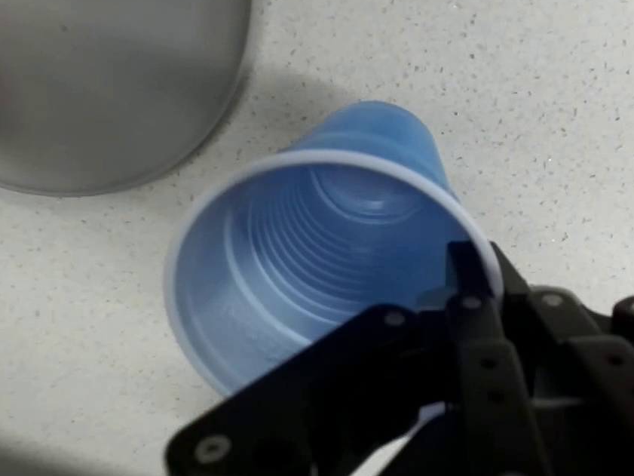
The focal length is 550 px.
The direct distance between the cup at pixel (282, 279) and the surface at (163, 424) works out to 12.2 inches.
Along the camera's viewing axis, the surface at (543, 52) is 10.8 inches out.
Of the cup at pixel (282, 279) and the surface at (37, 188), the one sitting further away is the surface at (37, 188).
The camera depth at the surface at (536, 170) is 12.1 inches.
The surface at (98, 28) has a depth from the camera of 12.1 inches.
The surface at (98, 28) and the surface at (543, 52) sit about 9.4 inches from each other.
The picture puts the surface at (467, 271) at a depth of 5.3 inches.
